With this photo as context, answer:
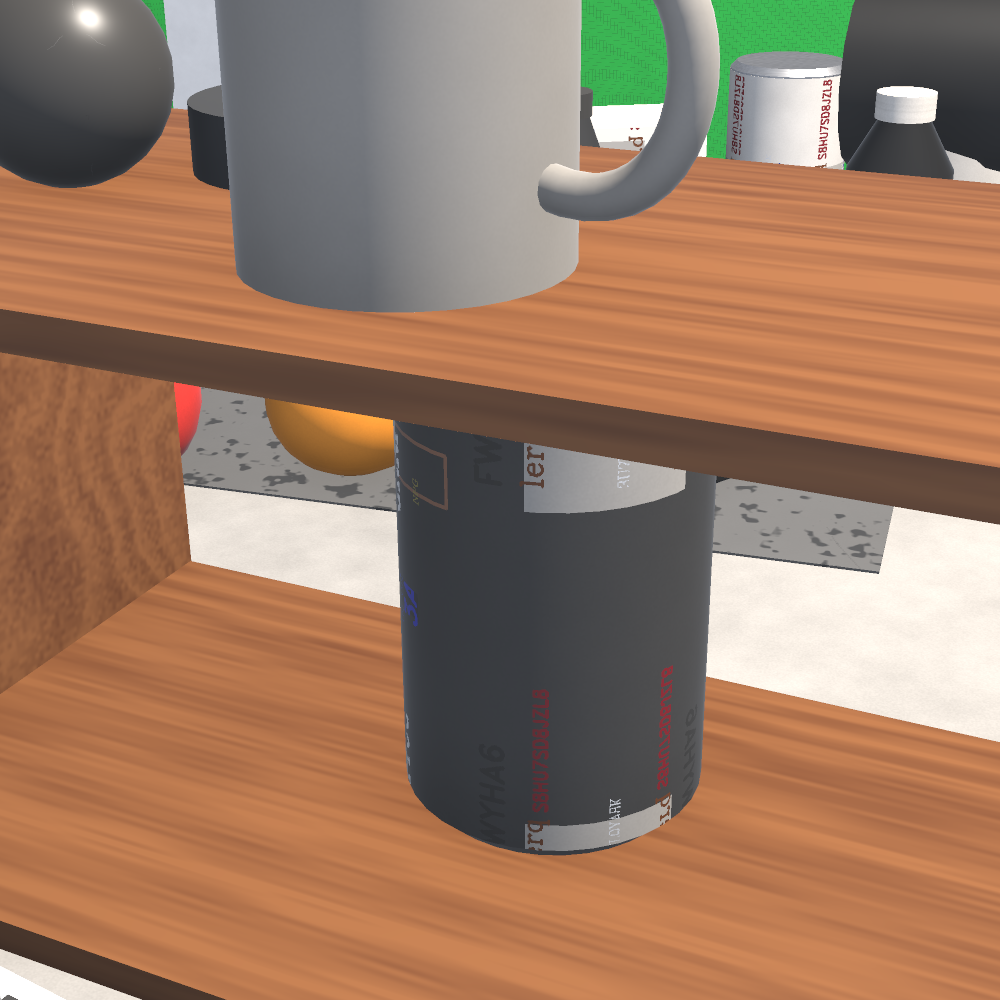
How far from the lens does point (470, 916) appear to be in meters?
0.41

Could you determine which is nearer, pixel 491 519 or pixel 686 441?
pixel 686 441

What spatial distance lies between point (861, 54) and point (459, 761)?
1.862 feet

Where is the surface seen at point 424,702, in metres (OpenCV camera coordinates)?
(-0.020, 0.054, 0.431)

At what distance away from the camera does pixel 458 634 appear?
41.0 cm

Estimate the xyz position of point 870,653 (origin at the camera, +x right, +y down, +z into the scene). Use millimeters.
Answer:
(127, 53, 553)

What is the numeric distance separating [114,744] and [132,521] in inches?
3.98

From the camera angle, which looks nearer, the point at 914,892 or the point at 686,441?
the point at 686,441

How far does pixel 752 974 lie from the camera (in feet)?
1.29

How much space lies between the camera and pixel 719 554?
623 mm

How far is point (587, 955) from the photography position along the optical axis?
0.40 metres

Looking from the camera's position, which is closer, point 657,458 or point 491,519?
point 657,458

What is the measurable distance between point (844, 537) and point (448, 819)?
10.07 inches

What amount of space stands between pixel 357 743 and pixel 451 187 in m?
0.22

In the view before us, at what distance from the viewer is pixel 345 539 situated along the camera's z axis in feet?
2.09

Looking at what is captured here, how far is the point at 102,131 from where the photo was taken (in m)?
0.40

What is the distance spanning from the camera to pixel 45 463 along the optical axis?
1.690 ft
